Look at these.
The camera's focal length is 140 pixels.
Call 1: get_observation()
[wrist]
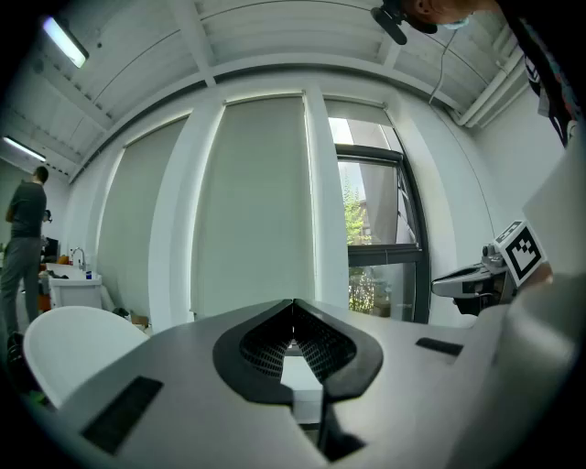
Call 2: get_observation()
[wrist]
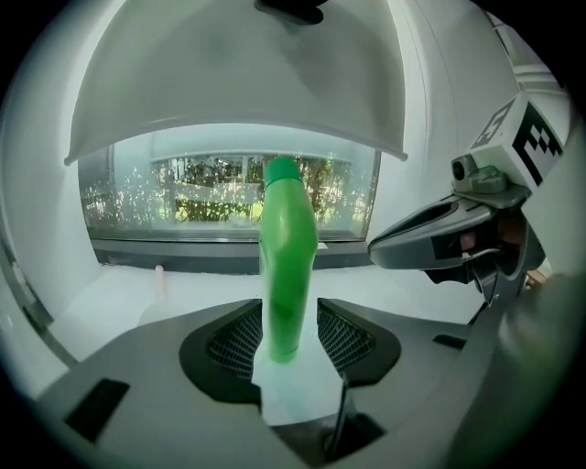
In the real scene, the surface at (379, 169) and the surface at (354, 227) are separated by 21.9 centimeters, point to point.
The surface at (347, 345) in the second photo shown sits 6.1 centimeters from the camera.
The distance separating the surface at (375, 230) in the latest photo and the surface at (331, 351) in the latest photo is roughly 43.7 centimeters.
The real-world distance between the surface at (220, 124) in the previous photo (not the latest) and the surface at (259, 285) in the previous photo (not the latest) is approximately 140.7 centimeters.
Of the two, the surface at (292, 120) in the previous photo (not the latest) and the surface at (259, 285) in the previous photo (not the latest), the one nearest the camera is the surface at (259, 285) in the previous photo (not the latest).
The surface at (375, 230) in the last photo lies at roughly 42.2 centimeters from the camera.
